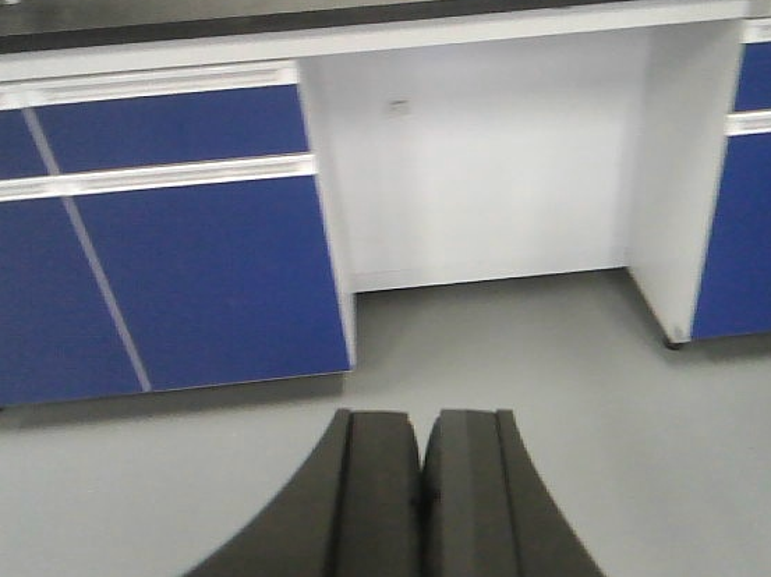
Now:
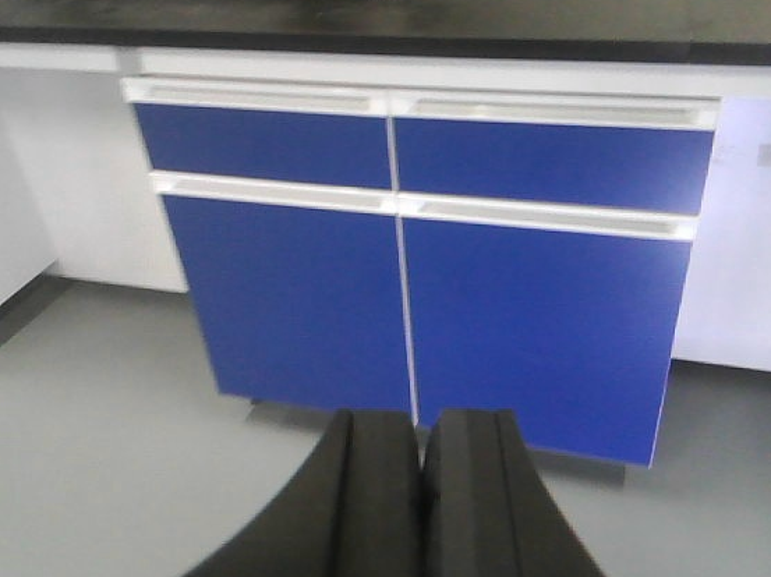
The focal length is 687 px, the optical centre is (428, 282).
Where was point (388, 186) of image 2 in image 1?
[45, 171]
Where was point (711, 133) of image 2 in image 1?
[295, 85]
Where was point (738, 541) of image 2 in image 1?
hidden
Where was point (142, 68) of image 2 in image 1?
out of view
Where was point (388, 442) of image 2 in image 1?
on the gripper
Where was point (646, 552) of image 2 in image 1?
hidden
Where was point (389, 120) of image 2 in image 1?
[28, 111]
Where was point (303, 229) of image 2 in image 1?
out of view
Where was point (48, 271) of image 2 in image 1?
out of view
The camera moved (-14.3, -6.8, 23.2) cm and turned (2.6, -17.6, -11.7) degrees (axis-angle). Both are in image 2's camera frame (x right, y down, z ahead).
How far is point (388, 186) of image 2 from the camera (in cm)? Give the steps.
In image 1: (45, 171)
Lens distortion: small
Corrected for the turn = (45, 171) rotated by (-2.6, 17.6, 11.7) degrees = (311, 166)
Disparity in x = 311 - 388 = -77 px
Pixels from centre = 311 - 428 = -117 px
Depth = (focal length * move right - pixels from centre * move ahead) / disparity = (687 * (-14.3) - (-117) * 23.2) / (-77) = (-9824.1 - (-2714.4)) / (-77) = -7109.7 / (-77) = 92.3 cm
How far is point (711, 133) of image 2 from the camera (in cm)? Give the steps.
In image 1: (295, 85)
Lens distortion: small
Corrected for the turn = (295, 85) rotated by (-2.6, 17.6, 11.7) degrees = (546, 118)
Disparity in x = 546 - 711 = -165 px
Pixels from centre = 546 - 428 = 118 px
Depth = (focal length * move right - pixels from centre * move ahead) / disparity = (687 * (-14.3) - 118 * 23.2) / (-165) = (-9824.1 - 2737.6) / (-165) = -12561.7 / (-165) = 76.1 cm
